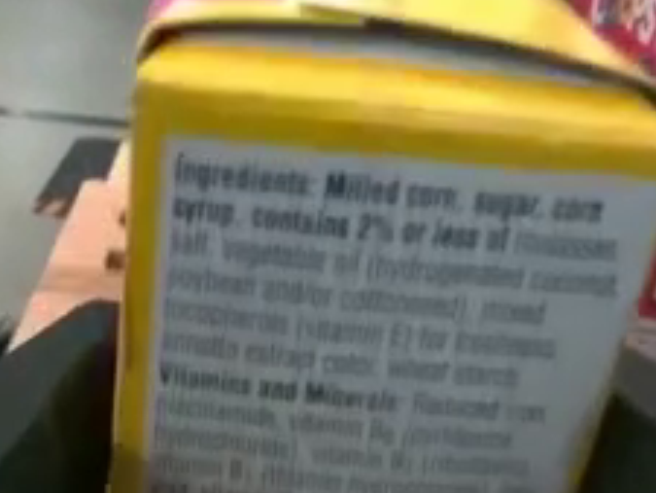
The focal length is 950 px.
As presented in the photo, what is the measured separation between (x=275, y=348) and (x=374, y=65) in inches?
0.97

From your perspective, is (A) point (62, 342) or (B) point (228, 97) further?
(A) point (62, 342)

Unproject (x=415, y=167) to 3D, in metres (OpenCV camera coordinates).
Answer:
(0.006, -0.006, 0.072)

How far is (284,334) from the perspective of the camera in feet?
0.258

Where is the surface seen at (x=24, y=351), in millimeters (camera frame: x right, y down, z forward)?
(-29, 10, 88)

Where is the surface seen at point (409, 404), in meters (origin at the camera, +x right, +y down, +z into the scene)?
(0.007, 0.013, 0.083)

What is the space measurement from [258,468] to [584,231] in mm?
35

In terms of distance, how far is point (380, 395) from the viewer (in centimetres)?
8.2

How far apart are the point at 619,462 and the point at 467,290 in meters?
0.021

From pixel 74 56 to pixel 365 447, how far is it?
3.309m

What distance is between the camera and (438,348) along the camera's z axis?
0.080 meters

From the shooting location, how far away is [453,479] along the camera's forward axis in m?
0.087

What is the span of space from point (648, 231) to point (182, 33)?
4.0 centimetres

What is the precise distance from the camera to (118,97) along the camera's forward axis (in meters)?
2.945

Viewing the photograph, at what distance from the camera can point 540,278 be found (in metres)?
0.078

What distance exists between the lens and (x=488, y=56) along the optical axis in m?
0.078

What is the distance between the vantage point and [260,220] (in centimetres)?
7.3

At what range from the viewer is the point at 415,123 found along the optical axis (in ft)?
0.231

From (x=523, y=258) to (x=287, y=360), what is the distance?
2.1 centimetres
